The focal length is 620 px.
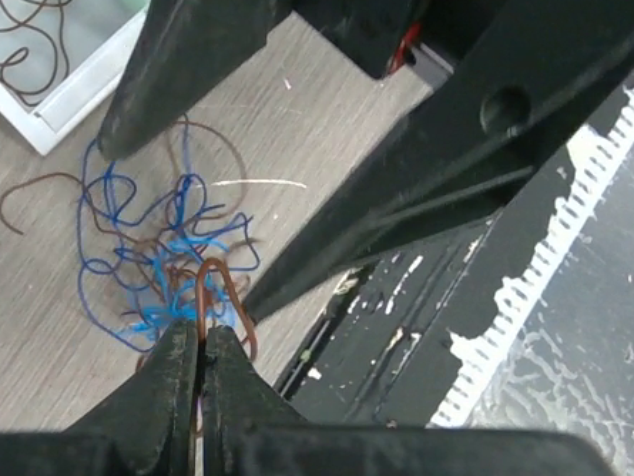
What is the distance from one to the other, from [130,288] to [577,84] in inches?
13.27

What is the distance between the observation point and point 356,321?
460 millimetres

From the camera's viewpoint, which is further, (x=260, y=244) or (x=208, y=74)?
(x=260, y=244)

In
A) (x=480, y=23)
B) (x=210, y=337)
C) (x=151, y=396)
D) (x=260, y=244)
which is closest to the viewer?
(x=151, y=396)

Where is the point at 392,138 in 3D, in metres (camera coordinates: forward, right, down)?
(0.135, 0.015, -0.021)

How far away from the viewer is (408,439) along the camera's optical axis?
0.035 meters

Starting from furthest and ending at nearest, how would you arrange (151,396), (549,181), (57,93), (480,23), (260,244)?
(549,181) → (260,244) → (57,93) → (480,23) → (151,396)

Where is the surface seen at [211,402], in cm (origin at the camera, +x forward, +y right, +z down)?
(9.0, -1.6, 2.5)

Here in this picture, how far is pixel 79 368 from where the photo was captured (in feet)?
1.279

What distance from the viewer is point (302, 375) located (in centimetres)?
44.6

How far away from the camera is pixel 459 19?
0.581 feet

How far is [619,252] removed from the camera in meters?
0.533

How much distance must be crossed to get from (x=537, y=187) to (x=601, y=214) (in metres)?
0.062

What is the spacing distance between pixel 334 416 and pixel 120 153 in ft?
1.074

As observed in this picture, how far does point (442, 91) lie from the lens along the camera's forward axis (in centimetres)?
12.8

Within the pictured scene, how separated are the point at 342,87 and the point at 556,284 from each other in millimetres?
226

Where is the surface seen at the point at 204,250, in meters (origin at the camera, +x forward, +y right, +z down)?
(0.418, -0.078, 0.008)

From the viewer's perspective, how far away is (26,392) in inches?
14.88

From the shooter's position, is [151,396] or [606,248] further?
[606,248]

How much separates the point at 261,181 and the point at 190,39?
274mm

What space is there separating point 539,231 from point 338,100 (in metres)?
0.188

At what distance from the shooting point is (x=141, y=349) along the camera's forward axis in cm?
40.4

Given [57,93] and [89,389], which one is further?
[89,389]
